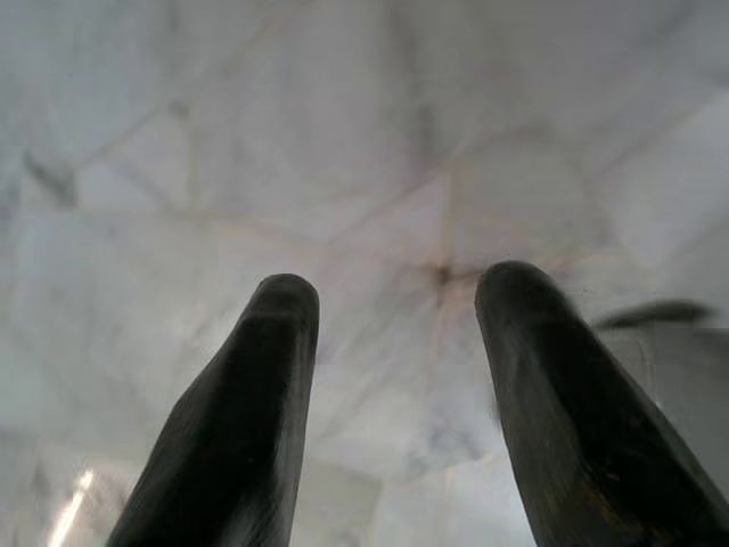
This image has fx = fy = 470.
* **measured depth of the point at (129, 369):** 30in
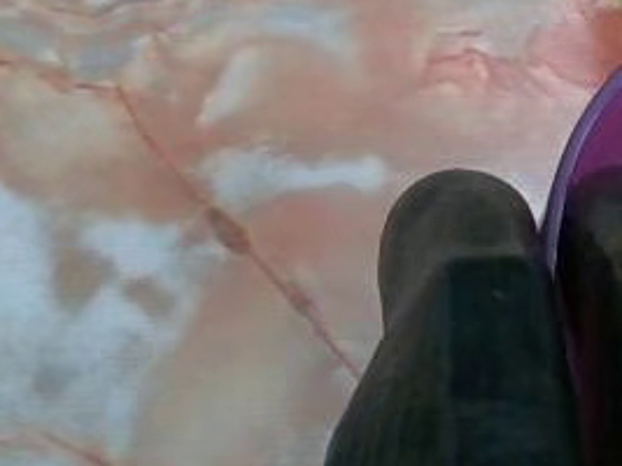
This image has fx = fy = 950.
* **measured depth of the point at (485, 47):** 8in
